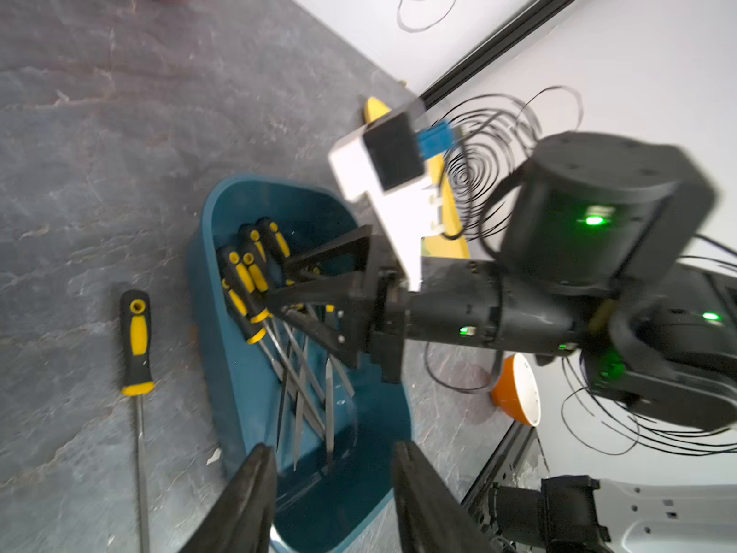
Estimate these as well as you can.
- required lateral move for the glossy teal storage box at (x=229, y=379): left
- TCP to the glossy teal storage box at (x=229, y=379) along tool axis: 73 millimeters
